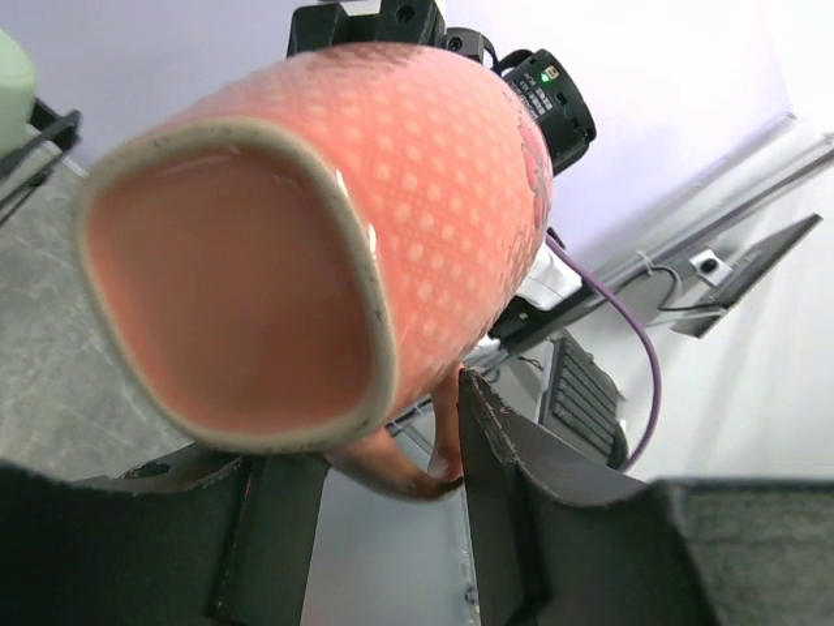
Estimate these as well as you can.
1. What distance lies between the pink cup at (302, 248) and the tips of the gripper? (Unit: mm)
88
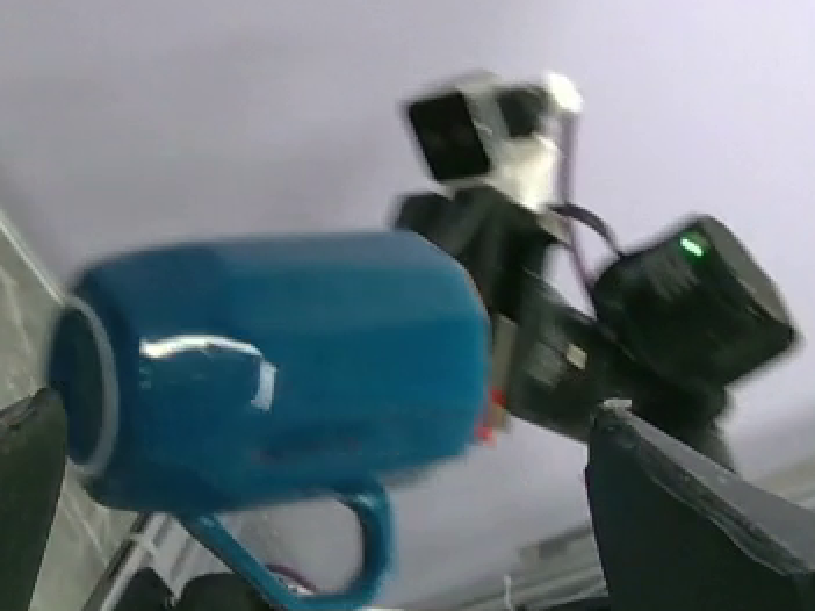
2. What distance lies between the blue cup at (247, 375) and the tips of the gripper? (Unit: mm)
66
